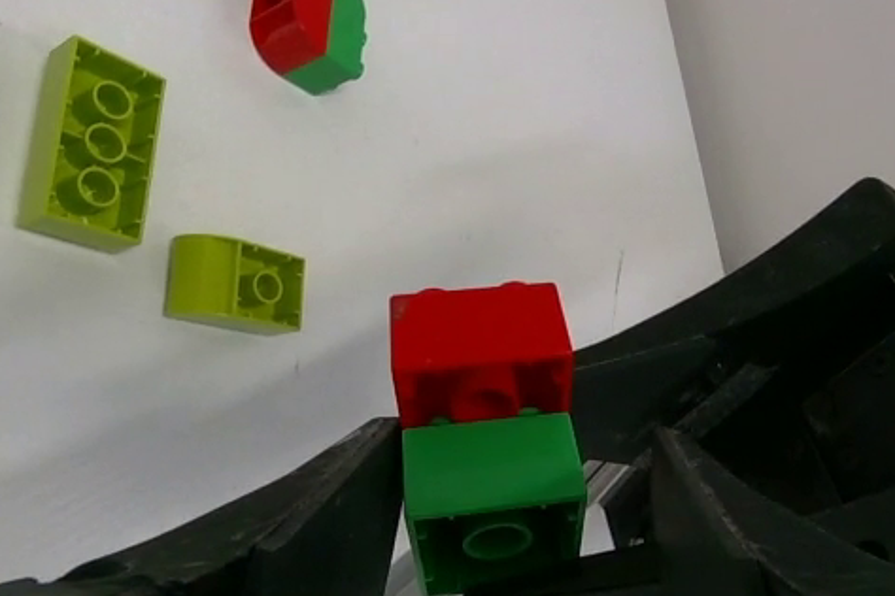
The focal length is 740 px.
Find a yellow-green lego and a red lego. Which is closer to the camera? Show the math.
Yellow-green lego: at (85, 191), depth ≈ 24.3 cm
Red lego: at (474, 351), depth ≈ 13.1 cm
Comparison: 13.1 < 24.3
Closer to the camera: red lego
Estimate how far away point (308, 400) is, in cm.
33.2
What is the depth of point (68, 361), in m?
0.251
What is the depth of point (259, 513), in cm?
9.3
